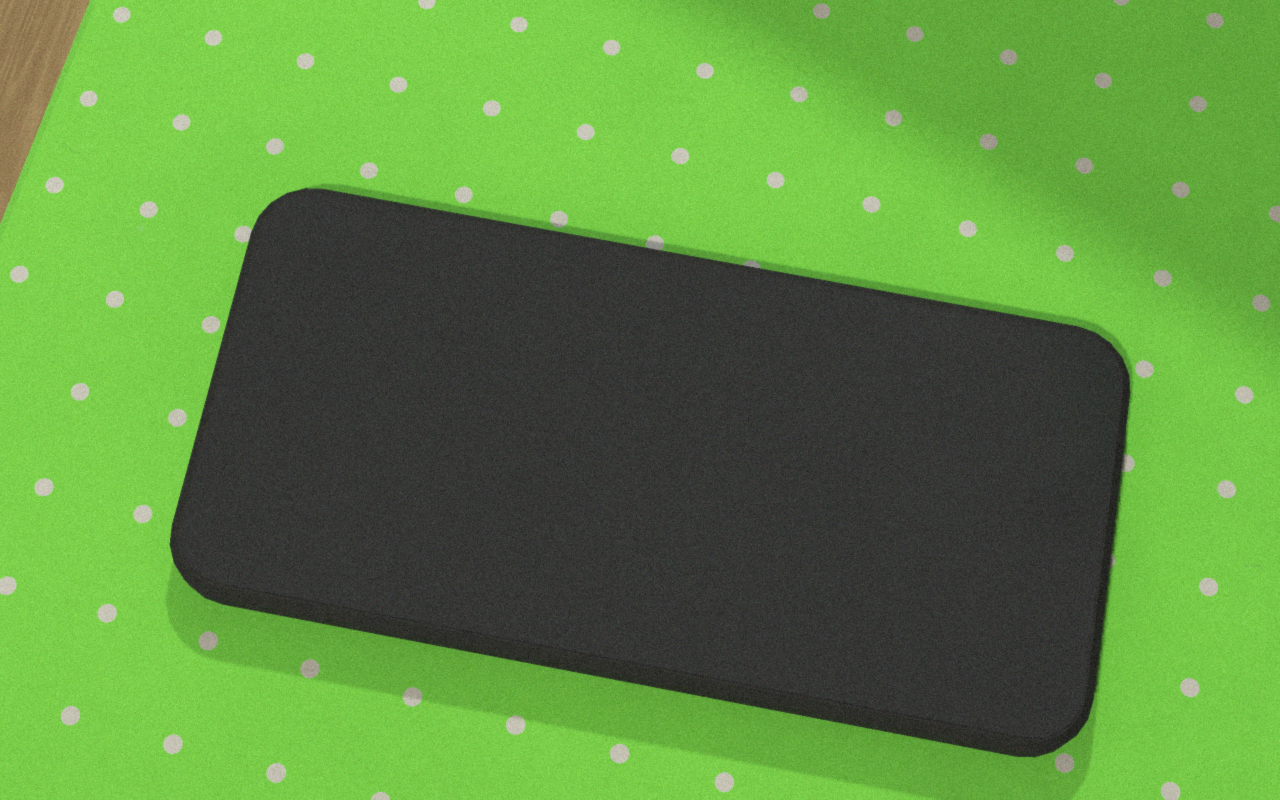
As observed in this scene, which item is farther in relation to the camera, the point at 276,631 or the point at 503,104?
the point at 503,104

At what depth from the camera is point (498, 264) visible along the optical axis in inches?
12.74

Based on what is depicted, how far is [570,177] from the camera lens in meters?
0.34

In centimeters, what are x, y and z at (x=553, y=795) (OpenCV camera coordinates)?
(-1.3, 6.0, 30.6)

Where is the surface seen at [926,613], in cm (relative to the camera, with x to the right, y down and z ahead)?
(4.4, 3.3, 30.7)

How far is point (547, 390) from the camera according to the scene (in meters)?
0.32

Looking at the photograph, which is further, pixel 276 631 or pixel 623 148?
pixel 623 148

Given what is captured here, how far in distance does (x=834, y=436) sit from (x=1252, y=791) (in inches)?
3.29

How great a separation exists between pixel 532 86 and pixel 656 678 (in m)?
0.10

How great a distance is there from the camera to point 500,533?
310mm

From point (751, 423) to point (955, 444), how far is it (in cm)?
3.2

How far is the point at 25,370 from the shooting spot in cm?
32.5

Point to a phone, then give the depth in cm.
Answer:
[661, 471], 31.3 cm

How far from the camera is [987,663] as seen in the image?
1.000 feet

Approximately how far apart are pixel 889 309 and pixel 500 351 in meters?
0.06

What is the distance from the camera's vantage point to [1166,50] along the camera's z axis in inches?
13.65

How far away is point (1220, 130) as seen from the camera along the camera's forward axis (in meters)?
0.34

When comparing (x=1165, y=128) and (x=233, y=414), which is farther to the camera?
(x=1165, y=128)
